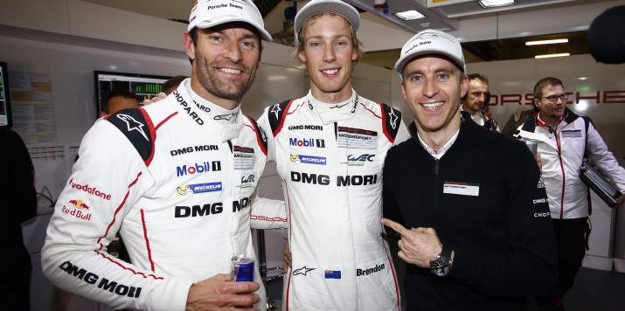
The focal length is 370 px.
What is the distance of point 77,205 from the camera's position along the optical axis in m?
1.07

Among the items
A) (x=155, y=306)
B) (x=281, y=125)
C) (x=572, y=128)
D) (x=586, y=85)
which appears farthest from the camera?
(x=586, y=85)

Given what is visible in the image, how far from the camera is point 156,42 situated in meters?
3.53

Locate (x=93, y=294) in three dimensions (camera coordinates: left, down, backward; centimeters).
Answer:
(64, 41, -108)

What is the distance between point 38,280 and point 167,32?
242 centimetres

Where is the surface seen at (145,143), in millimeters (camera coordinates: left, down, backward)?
(540, -38, -1183)

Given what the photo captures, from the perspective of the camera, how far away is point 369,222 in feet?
5.37

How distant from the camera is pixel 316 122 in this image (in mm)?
1689

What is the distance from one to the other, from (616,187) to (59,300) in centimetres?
472

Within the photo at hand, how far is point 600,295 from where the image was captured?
3789mm

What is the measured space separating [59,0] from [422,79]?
2.93 m

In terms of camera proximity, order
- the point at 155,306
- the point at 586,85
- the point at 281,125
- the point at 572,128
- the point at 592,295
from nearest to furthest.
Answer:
the point at 155,306
the point at 281,125
the point at 572,128
the point at 592,295
the point at 586,85

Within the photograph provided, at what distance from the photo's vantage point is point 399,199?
1498 millimetres

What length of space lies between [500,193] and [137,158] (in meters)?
1.21

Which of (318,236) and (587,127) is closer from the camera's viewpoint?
(318,236)

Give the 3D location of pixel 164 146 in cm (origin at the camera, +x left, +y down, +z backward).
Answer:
(49, -3, -122)

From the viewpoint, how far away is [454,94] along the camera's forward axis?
1.44 m

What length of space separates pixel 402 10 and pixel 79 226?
3.93 metres

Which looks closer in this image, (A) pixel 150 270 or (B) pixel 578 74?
(A) pixel 150 270

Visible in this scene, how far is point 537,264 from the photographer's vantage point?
3.83 feet

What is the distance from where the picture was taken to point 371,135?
171 centimetres

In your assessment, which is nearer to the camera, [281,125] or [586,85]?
[281,125]

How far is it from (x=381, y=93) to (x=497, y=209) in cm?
639
